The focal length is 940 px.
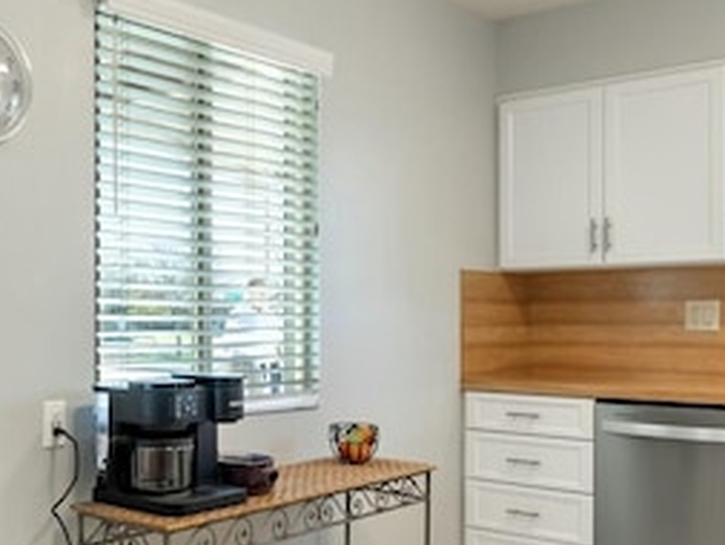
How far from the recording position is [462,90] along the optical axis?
4.26m

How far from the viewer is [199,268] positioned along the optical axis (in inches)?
112

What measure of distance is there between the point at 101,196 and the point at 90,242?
0.46 ft

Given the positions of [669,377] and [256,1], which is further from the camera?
[669,377]

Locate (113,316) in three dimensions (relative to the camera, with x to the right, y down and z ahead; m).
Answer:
(-0.70, 0.12, 2.54)

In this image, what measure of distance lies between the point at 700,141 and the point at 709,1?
550 millimetres

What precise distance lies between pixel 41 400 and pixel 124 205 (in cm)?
61

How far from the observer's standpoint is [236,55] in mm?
3027

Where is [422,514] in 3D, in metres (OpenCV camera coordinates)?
(0.23, 0.98, 3.83)

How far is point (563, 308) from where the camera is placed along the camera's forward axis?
4636 mm

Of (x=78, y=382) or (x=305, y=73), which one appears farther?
(x=305, y=73)

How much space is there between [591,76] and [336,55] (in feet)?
4.21

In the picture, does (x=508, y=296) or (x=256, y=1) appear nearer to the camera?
(x=256, y=1)

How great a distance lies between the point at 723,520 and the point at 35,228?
2.60m

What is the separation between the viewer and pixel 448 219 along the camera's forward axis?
13.6ft

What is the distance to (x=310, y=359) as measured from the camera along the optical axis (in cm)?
329

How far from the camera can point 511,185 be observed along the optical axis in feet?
14.5

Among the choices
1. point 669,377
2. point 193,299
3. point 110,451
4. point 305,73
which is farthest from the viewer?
point 669,377

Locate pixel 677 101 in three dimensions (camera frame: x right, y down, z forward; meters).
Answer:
(1.20, -0.66, 4.02)

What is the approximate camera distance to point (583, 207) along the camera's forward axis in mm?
4208

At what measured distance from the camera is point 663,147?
159 inches

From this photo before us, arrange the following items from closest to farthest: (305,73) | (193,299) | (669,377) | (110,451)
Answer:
(110,451) < (193,299) < (305,73) < (669,377)

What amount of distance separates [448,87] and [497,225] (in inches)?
27.1
